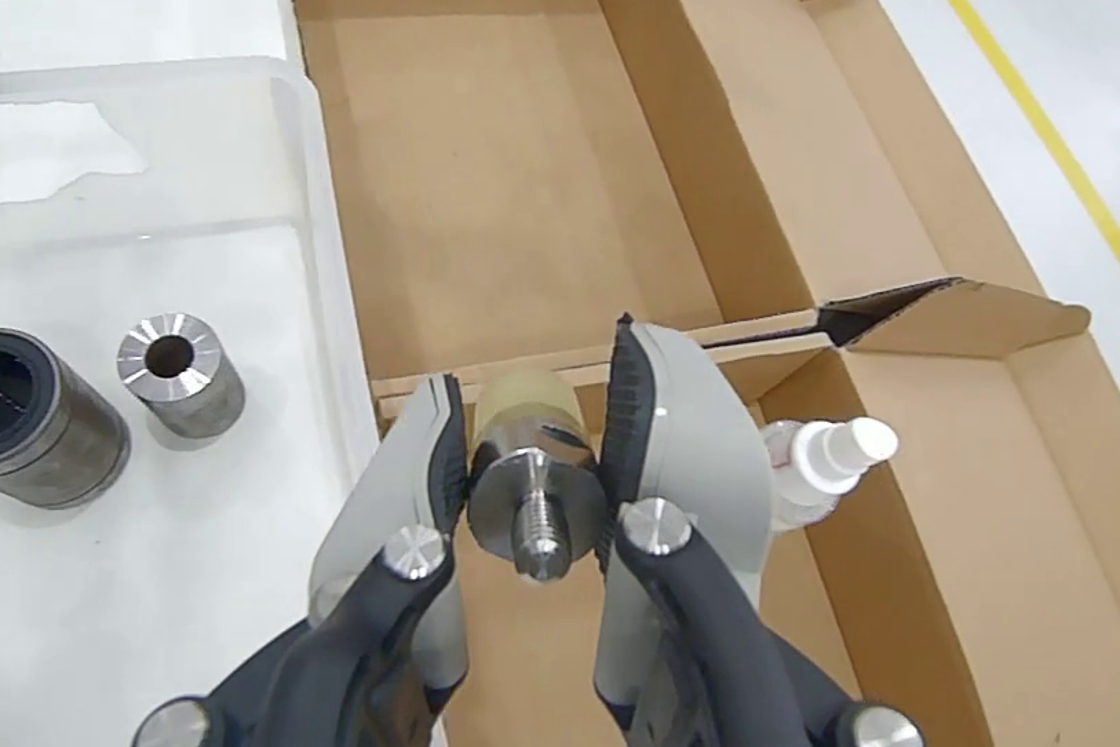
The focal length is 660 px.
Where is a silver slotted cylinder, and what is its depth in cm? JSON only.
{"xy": [175, 367], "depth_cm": 27.0}
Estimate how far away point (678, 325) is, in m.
0.372
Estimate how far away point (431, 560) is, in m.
0.087
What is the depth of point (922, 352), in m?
0.350
